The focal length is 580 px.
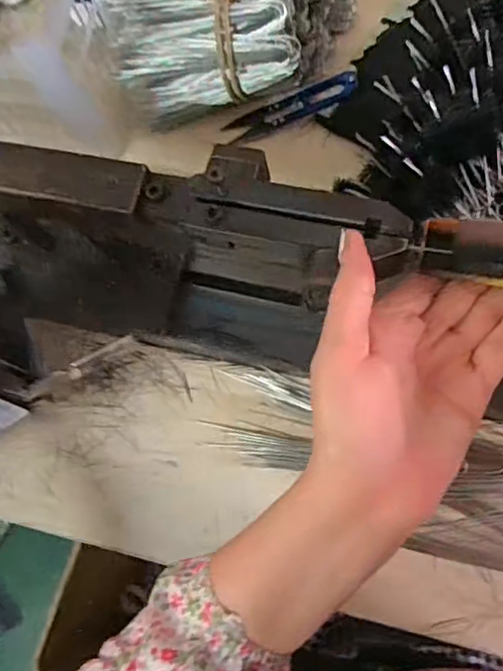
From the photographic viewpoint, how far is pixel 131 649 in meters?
0.284

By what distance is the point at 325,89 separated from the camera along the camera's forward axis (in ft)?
1.660

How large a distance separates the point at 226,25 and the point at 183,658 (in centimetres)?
43.0

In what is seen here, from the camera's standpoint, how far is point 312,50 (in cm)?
49.2

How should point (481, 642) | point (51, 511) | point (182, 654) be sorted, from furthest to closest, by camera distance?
1. point (51, 511)
2. point (481, 642)
3. point (182, 654)

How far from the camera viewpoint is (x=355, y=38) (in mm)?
517

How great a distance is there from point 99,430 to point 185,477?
80 mm

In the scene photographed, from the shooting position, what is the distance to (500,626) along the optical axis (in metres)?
0.364

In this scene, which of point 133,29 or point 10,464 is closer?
point 10,464

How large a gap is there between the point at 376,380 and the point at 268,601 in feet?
0.387

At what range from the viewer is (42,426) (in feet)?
1.539

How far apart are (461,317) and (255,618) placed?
0.179m

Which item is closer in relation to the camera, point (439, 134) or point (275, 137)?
point (439, 134)

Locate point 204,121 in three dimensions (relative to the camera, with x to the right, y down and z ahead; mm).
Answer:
(-37, -179, 527)

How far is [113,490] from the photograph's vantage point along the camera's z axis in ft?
1.467

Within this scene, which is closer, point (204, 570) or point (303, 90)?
point (204, 570)

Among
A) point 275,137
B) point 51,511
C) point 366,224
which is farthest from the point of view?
point 275,137

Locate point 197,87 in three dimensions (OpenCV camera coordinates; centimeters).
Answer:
(-4.1, -19.6, 50.3)

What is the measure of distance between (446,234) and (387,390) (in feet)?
0.316

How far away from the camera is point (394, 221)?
0.972 feet

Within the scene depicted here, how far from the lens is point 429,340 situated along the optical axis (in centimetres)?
28.4

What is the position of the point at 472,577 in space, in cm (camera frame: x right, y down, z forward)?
(15.6, 17.0, 37.8)

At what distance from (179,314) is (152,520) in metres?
0.155
